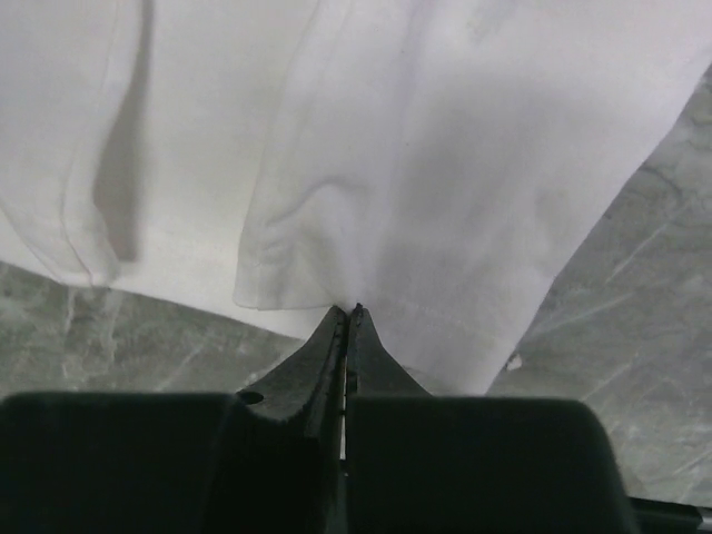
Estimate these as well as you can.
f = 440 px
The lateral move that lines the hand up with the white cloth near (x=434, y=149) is 27mm right.
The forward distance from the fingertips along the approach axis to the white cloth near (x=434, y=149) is 35mm.
